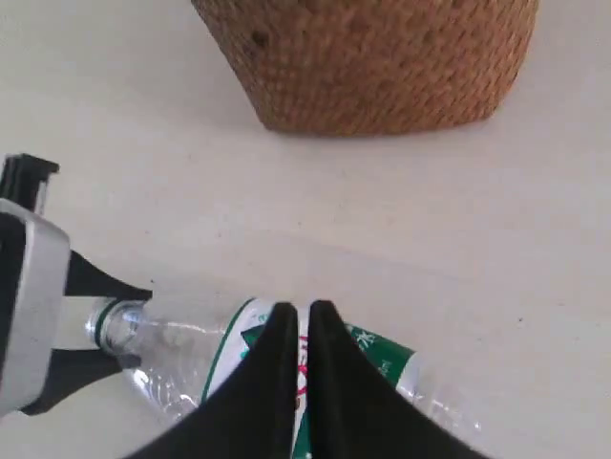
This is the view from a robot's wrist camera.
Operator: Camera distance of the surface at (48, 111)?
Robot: In camera coordinates, the surface at (48, 111) has a depth of 16.8 in.
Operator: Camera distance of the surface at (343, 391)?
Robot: In camera coordinates, the surface at (343, 391) has a depth of 3.0 in.
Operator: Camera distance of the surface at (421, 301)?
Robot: In camera coordinates, the surface at (421, 301) has a depth of 10.3 in.
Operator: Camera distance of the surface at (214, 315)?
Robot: In camera coordinates, the surface at (214, 315) has a depth of 11.6 in.
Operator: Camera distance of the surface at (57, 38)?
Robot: In camera coordinates, the surface at (57, 38) has a depth of 18.6 in.
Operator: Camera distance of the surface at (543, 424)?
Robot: In camera coordinates, the surface at (543, 424) has a depth of 8.7 in.
